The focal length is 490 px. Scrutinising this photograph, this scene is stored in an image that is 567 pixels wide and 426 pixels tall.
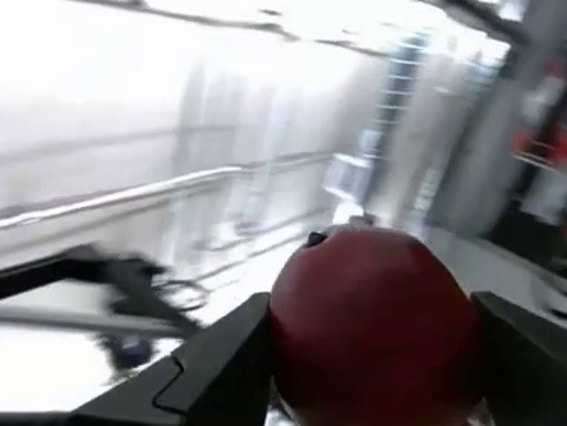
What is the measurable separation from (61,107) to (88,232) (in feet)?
1.93

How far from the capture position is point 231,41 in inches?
87.24

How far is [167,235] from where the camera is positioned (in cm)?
255.4

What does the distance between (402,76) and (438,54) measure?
0.935 ft

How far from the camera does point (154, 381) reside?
0.07m

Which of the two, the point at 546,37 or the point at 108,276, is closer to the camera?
the point at 108,276

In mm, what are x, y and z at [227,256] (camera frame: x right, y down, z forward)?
(-340, 270, 3054)

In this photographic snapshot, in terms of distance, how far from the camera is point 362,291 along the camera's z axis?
0.285 ft

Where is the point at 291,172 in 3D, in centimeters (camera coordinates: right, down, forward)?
(5.5, -25.5, 315.0)

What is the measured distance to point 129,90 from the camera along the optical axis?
195.6 centimetres

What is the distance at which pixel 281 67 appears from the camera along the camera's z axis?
8.401ft

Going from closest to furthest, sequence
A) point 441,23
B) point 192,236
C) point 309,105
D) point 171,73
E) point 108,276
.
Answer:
point 108,276 → point 171,73 → point 192,236 → point 309,105 → point 441,23

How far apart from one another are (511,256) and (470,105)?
1.18 m

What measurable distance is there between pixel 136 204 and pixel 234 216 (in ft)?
2.44

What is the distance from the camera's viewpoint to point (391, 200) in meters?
3.68

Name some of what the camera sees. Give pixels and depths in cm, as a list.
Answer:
- dark red fruit (370, 338): 8.4 cm

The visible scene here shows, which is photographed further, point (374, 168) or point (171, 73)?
point (374, 168)

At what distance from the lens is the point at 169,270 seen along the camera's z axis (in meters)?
2.70
